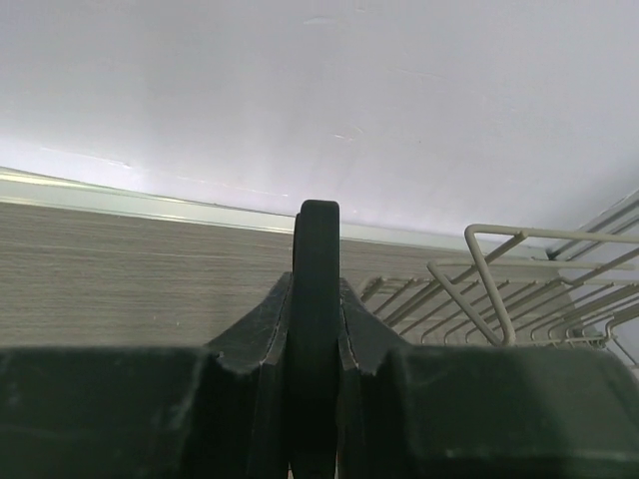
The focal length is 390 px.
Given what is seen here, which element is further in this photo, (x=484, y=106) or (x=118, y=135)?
(x=484, y=106)

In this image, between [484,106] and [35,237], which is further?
[484,106]

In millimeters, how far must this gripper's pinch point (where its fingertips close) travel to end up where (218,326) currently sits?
241

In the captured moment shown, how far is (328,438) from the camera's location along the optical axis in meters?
0.082

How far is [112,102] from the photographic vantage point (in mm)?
332

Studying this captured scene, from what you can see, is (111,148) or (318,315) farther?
(111,148)

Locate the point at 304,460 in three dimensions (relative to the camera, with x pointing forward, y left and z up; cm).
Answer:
(8.3, 0.4, -4.7)

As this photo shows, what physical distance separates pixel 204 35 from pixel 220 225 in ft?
0.634

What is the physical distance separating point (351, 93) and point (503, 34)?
13.3cm

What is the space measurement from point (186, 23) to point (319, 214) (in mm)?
246

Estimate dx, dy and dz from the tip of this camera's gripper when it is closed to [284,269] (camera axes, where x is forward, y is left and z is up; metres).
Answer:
(0.273, 0.037, -0.015)

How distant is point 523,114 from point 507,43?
97 millimetres

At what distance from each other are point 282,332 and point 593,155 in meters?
0.529

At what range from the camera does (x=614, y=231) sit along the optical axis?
0.571 m

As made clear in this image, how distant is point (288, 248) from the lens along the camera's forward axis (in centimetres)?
43.9

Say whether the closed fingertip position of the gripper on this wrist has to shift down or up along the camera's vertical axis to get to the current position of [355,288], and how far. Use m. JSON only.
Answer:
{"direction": "down", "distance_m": 0.039}

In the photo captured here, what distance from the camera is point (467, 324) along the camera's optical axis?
0.476 metres

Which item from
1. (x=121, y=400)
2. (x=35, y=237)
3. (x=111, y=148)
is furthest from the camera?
(x=111, y=148)

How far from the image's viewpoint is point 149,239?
38.4 centimetres

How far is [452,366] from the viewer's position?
33 mm

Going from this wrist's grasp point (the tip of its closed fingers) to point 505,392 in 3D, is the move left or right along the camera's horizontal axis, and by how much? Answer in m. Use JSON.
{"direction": "right", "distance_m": 0.018}

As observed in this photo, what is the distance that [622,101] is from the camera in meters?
0.403

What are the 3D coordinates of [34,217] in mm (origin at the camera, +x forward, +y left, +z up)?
(353, 261, 20)

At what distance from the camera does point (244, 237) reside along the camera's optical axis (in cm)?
42.6

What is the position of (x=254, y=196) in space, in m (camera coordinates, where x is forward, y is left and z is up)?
(0.458, 0.078, 0.050)

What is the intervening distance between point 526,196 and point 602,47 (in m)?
0.220

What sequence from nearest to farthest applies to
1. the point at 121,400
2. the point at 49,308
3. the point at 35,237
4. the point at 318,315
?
the point at 121,400, the point at 318,315, the point at 49,308, the point at 35,237
